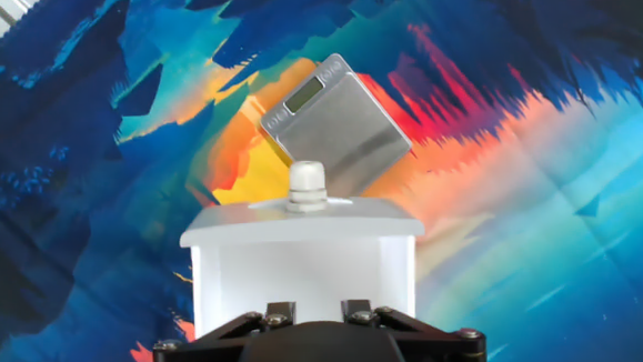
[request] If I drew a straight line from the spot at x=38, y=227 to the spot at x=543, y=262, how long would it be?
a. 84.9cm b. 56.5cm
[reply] b
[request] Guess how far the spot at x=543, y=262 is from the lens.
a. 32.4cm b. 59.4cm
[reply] b
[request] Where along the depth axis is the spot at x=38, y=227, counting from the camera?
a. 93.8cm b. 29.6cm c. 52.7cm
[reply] c
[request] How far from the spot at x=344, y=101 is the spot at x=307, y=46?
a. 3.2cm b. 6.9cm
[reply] b
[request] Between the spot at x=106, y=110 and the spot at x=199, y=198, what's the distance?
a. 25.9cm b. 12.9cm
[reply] b
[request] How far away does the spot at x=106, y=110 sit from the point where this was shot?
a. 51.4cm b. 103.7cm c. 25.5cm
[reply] a
